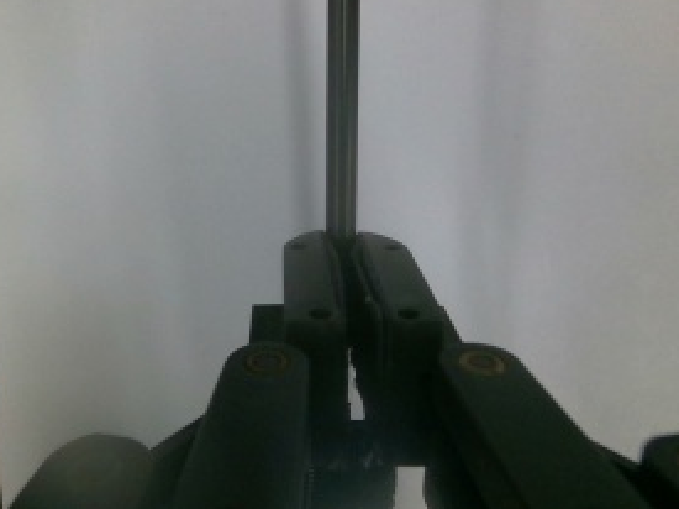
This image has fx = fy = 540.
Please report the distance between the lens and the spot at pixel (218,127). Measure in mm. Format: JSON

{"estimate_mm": 167}

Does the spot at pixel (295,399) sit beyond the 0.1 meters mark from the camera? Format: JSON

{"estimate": false}

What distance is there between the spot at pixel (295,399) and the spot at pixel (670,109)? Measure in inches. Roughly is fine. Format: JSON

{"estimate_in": 6}

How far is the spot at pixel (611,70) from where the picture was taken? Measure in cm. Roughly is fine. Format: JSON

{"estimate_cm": 16}

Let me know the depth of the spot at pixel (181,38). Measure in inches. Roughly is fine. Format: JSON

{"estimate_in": 6}

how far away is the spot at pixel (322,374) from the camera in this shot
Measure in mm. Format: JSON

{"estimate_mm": 79}

